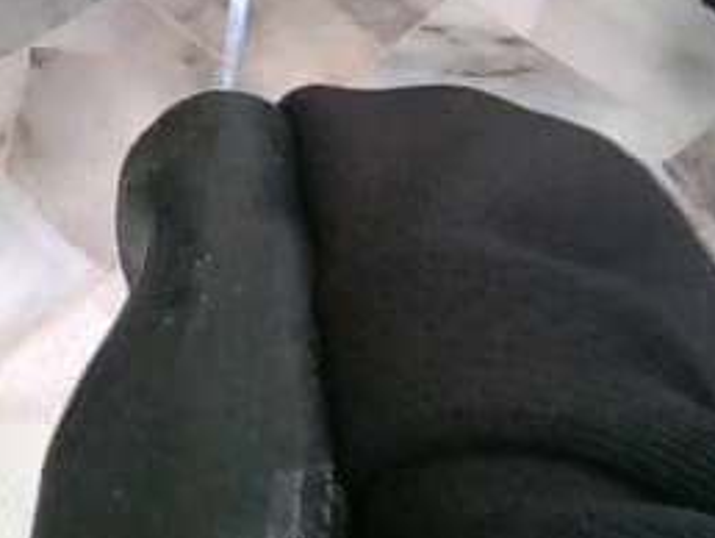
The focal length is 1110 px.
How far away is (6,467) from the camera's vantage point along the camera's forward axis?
0.88 metres

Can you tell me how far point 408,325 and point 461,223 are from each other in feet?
0.04

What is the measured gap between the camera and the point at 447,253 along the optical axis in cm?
7.9

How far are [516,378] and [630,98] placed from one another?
129.7 cm

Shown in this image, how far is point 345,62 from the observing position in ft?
4.17

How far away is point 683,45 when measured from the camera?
140.1cm

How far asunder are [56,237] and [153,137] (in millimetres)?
959

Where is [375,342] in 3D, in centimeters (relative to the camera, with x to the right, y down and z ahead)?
(0.1, 0.5, 7.5)

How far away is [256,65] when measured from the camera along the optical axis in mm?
1238

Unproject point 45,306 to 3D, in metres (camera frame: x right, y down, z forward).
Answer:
(-0.277, 0.034, 0.979)

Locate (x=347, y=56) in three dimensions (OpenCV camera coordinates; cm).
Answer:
(-1.1, -24.4, 127.5)

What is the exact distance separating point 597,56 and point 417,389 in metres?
1.34

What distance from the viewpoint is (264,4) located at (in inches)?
51.72

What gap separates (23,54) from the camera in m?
1.17

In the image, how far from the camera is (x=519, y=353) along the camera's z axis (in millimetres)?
72

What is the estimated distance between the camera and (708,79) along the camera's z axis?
136.7 cm

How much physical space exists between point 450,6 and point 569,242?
1330 mm

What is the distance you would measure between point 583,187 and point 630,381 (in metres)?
0.03
